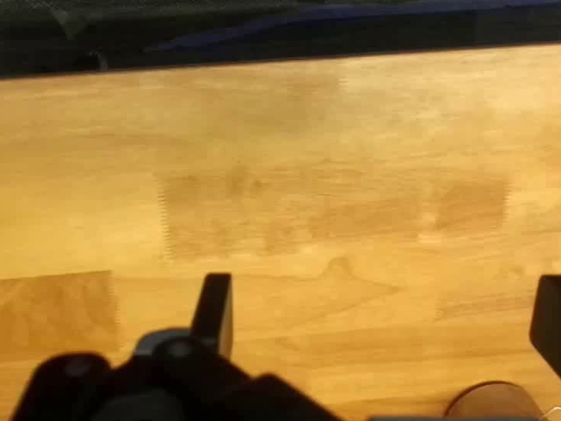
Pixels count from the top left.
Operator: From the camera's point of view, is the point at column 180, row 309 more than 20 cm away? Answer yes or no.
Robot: yes
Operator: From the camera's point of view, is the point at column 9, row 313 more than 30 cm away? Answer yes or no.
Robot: yes
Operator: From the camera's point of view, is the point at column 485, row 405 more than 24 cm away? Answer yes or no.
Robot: yes
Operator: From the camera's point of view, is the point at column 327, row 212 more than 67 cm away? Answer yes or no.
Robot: no
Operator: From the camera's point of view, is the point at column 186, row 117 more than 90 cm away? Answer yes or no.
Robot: no
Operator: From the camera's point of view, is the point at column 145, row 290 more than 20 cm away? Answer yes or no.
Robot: yes
